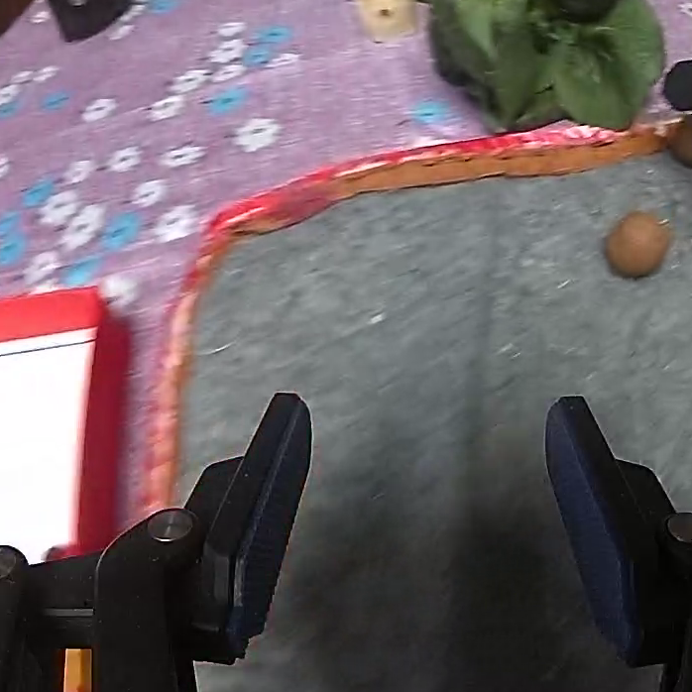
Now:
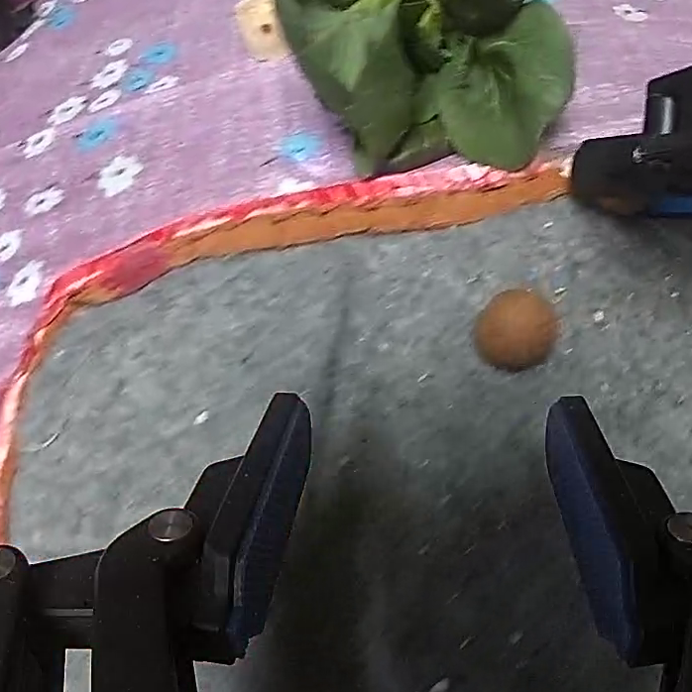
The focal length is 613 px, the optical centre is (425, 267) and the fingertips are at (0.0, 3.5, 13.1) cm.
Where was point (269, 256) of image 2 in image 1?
[424, 192]
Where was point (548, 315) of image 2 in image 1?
[660, 236]
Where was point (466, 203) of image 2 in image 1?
[582, 155]
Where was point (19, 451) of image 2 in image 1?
[194, 356]
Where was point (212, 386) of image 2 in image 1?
[384, 293]
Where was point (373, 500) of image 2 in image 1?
[531, 379]
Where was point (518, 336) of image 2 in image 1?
[640, 250]
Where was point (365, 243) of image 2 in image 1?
[503, 184]
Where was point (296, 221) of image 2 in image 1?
[444, 165]
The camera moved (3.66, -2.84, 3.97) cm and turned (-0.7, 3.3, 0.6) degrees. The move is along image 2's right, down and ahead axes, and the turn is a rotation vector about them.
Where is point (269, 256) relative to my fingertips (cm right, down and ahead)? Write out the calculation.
Match in image 1: (424, 192)
Lens distortion: small
Corrected for the turn = (424, 192) rotated by (0.7, -3.3, -0.6) degrees = (388, 184)
Shift in x = 388 - 269 = 119 px
Pixels from centre = 388 - 425 = -37 px
Depth = (focal length * move right - pixels from centre * move ahead) / shift = (613 * 3.66 - (-37) * 3.97) / 119 = (2243.58 - (-146.89)) / 119 = 2390.47 / 119 = 20.1 cm
Right of the camera ≈ -5.3 cm
Down from the camera ≈ -0.4 cm
Offset = (right, down, depth) - fingertips = (-5.3, -0.4, 20.1) - (0.0, 3.5, 13.1) = (-5.3, -3.9, 7.0) cm
Would the fingertips close on that exact spot? no
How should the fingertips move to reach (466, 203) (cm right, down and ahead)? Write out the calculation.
Match in image 1: (582, 155)
Lens distortion: too large to triangulate
Estimated depth ≈ 20.7 cm
Right of the camera = (x - centre x) * depth / focal length = (466 - 425) * 20.7 / 613 = 1.4 cm
Down from the camera = (y - centre y) * depth / focal length = (203 - 267) * 20.7 / 613 = -2.2 cm
Offset = (right, down, depth) - fingertips = (1.4, -2.2, 20.7) - (0.0, 3.5, 13.1) = (1.4, -5.7, 7.6) cm
Would the fingertips close on that exact spot? no
